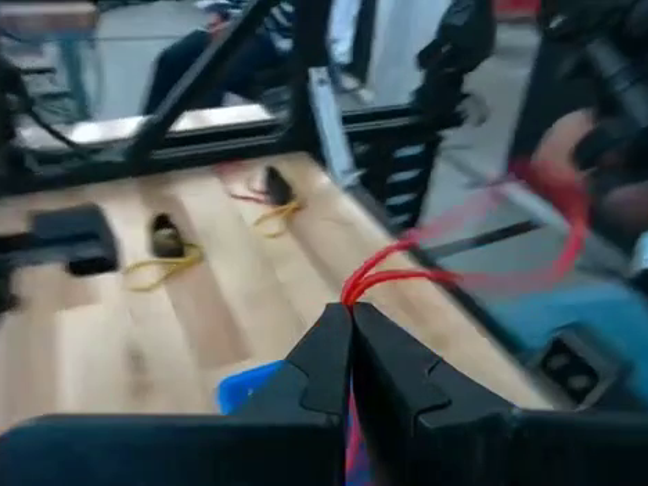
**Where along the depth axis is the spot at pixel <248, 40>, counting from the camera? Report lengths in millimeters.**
496mm.

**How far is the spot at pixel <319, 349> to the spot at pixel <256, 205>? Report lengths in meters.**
Around 0.434m.

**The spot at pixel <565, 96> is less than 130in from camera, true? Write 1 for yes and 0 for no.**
1

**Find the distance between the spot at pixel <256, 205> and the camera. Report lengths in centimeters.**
50.1cm from the camera.

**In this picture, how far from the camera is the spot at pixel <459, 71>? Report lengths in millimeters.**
The camera is 667mm from the spot at pixel <459, 71>.

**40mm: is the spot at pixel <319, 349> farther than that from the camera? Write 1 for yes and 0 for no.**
1

